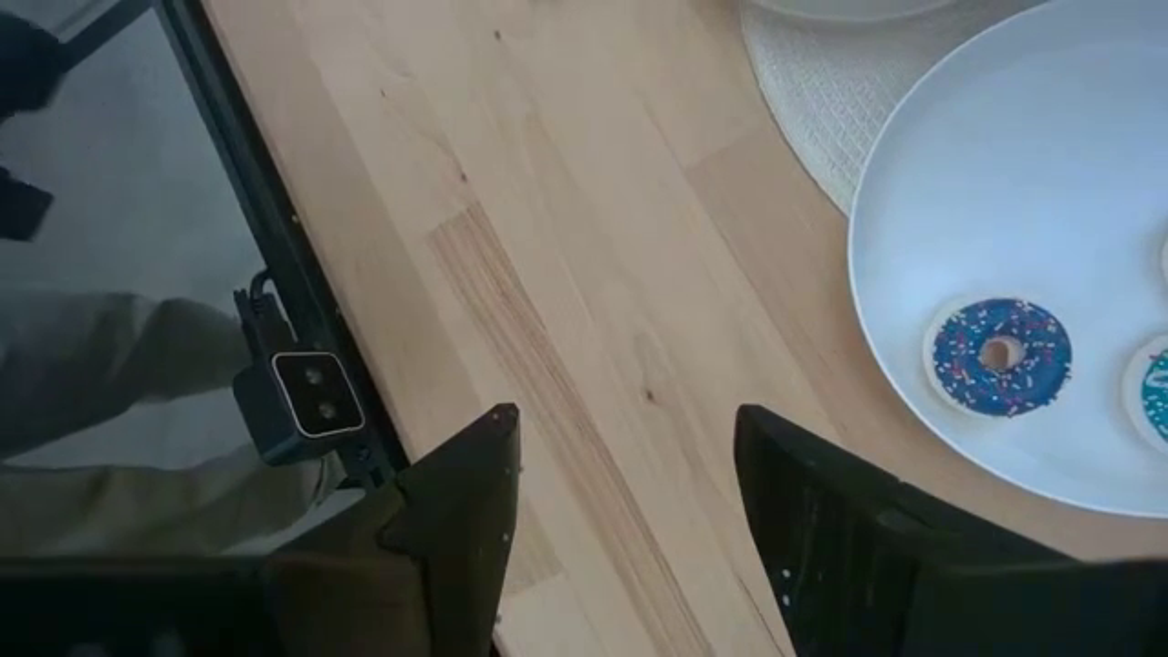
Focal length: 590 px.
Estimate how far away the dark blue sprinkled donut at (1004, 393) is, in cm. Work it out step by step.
Physical size ≈ 4.5 cm
Edge pixels: (992, 415), (1008, 300)
Apparent size = √((1008 - 992)² + (415 - 300)²) = 116 px
Distance from the camera = focal length × physical size / apparent size = 590 × 4.5 / 116 = 22.9 cm
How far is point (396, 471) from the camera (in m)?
0.30
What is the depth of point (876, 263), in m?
0.25
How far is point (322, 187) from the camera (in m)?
0.33
